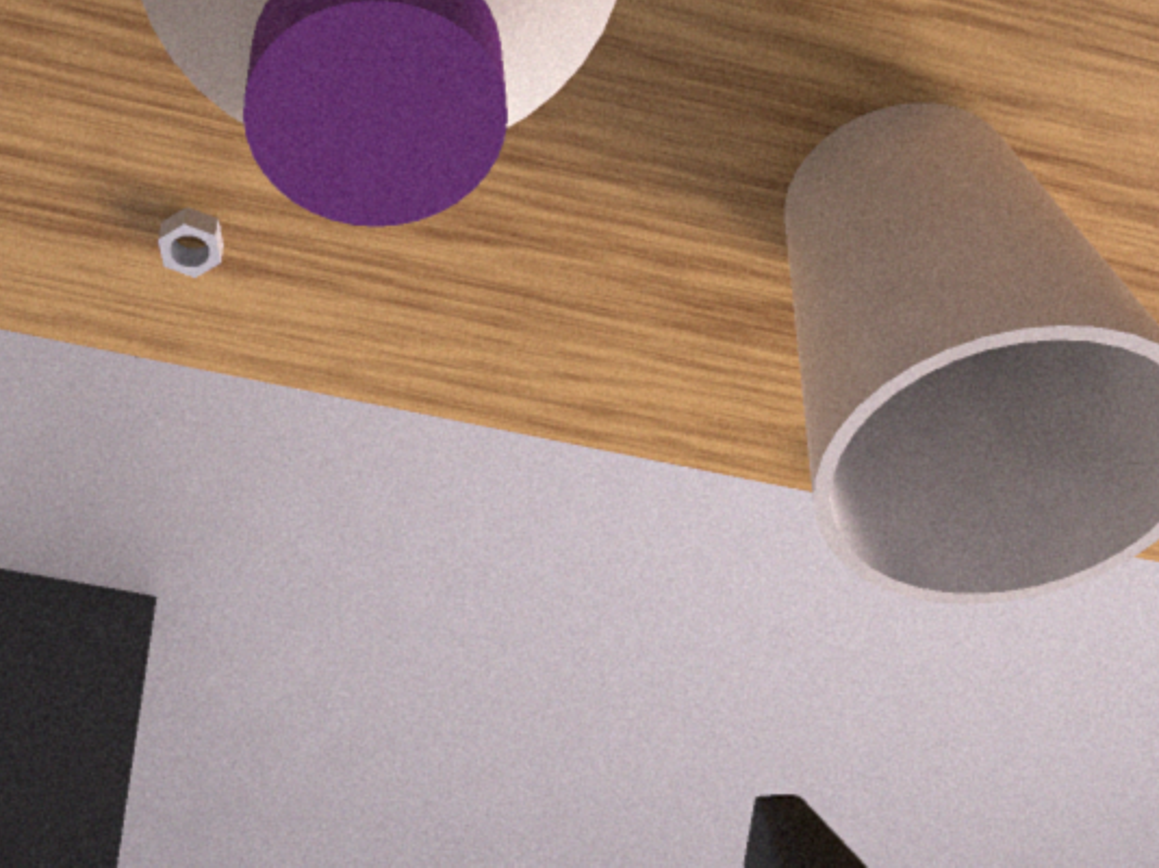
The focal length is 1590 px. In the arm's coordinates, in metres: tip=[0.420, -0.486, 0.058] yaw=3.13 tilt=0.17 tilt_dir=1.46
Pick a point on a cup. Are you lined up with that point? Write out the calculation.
Cup: at (992, 428)
Where the gripper would land: (371, 160)
Gap right in the picture ~ 0.127 m
Gap up in the picture ~ -0.095 m
Picture right, in the arm's axes = (cos(yaw), sin(yaw)) = (cos(3.13), sin(3.13)) = (-1.000, 0.012)
Picture up, in the arm's axes = (-sin(yaw), cos(yaw)) = (-0.012, -1.000)
Move = gap right * picture right + gap up * picture up = 0.127 * (-1.000, 0.012) + (-0.095) * (-0.012, -1.000) = (-0.126, 0.097) m
Target = tip + move = (0.420, -0.486) + (-0.126, 0.097) = (0.294, -0.389) m
Length of the move = sqrt((-0.126)**2 + 0.097**2) = 0.159 m
Lined up (within 0.02 m)? 0.159 >= 0.02, so no
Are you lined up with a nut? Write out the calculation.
Nut: at (185, 254)
Where the gripper would land: (371, 160)
Gap right in the picture ~ -0.042 m
Gap up in the picture ~ -0.087 m
Picture right, in the arm's axes = (cos(yaw), sin(yaw)) = (cos(3.13), sin(3.13)) = (-1.000, 0.012)
Picture up, in the arm's axes = (-sin(yaw), cos(yaw)) = (-0.012, -1.000)
Move = gap right * picture right + gap up * picture up = -0.042 * (-1.000, 0.012) + (-0.087) * (-0.012, -1.000) = (0.043, 0.086) m
Target = tip + move = (0.420, -0.486) + (0.043, 0.086) = (0.463, -0.400) m
Length of the move = sqrt(0.043**2 + 0.086**2) = 0.096 m
Lined up (within 0.02 m)? 0.096 >= 0.02, so no
